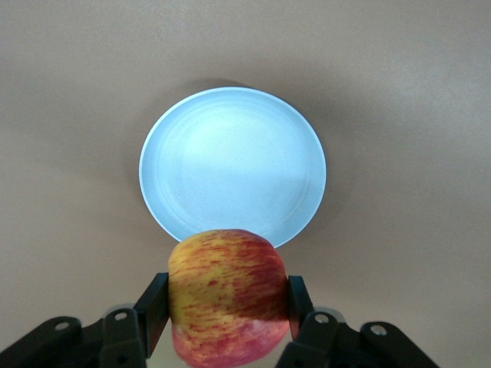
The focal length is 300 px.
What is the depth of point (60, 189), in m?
0.346
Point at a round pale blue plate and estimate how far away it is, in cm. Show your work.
Pixel: (232, 159)
Edges: (140, 160), (325, 170)
Size in pixels = sqrt((325 - 140)**2 + (170 - 160)**2) = 185 px
True size ~ 19.4 cm
Distance = focal length * true size / size in pixels = 300 * 19.4 / 185 = 31.5 cm
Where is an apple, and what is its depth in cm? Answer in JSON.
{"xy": [229, 308], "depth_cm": 13.0}
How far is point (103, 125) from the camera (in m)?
0.315
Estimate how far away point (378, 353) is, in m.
0.096
